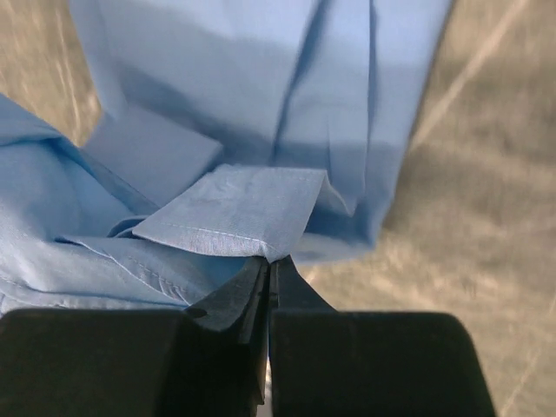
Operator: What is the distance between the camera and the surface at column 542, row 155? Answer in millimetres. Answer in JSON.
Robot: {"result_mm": 163}
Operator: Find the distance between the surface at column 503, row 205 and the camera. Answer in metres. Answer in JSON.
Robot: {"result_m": 0.184}
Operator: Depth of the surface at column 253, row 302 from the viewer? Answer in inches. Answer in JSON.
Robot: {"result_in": 3.2}
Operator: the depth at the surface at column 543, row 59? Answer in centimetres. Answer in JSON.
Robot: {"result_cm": 14.5}
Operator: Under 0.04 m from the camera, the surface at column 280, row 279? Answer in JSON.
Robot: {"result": false}
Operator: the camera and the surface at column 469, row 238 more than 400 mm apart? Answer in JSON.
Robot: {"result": false}
